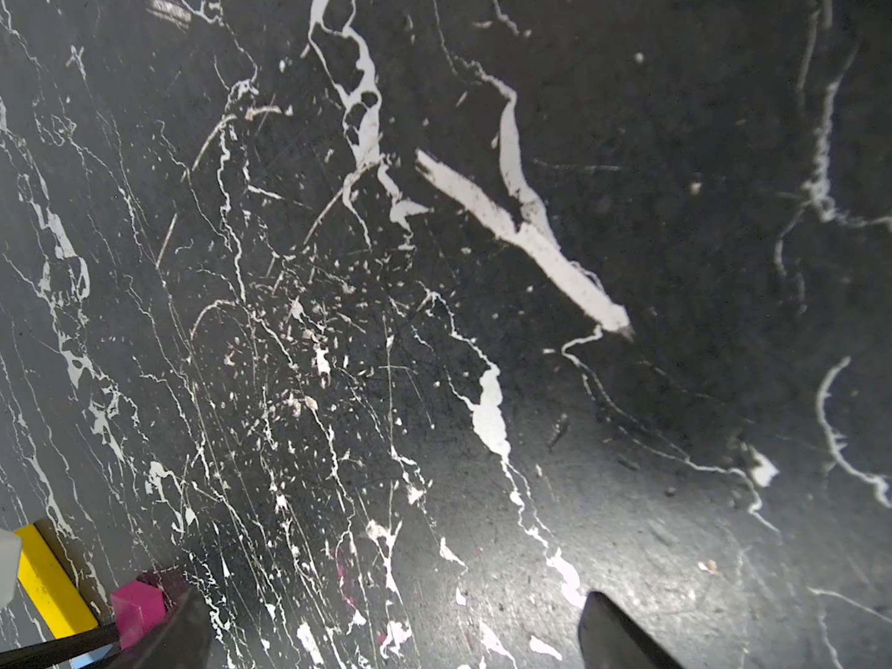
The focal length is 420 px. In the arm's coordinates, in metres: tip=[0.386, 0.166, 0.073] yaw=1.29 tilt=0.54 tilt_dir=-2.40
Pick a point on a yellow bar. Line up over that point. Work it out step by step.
Yellow bar: at (57, 599)
Going straight down, the gripper lands at: (478, 497)
Offset right in the image ≈ -0.287 m
Offset up in the image ≈ -0.132 m
Image right, in the arm's axes = (cos(yaw), sin(yaw)) = (cos(1.29), sin(1.29)) = (0.277, 0.961)
Image up, in the arm's axes = (-sin(yaw), cos(yaw)) = (-0.961, 0.277)
Move = offset right × image right + offset up × image up = -0.287 × (0.277, 0.961) + (-0.132) × (-0.961, 0.277) = (0.047, -0.312) m
Target = tip + move = (0.386, 0.166) + (0.047, -0.312) = (0.433, -0.146) m
Distance to move = √(0.047² + (-0.312)²) = 0.316 m
Lined up to begin with (within 0.02 m)? 0.316 ≥ 0.02, so no
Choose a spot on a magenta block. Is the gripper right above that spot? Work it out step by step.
Magenta block: at (141, 610)
Going straight down, the gripper lands at: (478, 497)
Offset right in the image ≈ -0.191 m
Offset up in the image ≈ -0.104 m
Image right, in the arm's axes = (cos(yaw), sin(yaw)) = (cos(1.29), sin(1.29)) = (0.277, 0.961)
Image up, in the arm's axes = (-sin(yaw), cos(yaw)) = (-0.961, 0.277)
Move = offset right × image right + offset up × image up = -0.191 × (0.277, 0.961) + (-0.104) × (-0.961, 0.277) = (0.047, -0.212) m
Target = tip + move = (0.386, 0.166) + (0.047, -0.212) = (0.433, -0.046) m
Distance to move = √(0.047² + (-0.212)²) = 0.217 m
Lined up (within 0.02 m)? 0.217 ≥ 0.02, so no
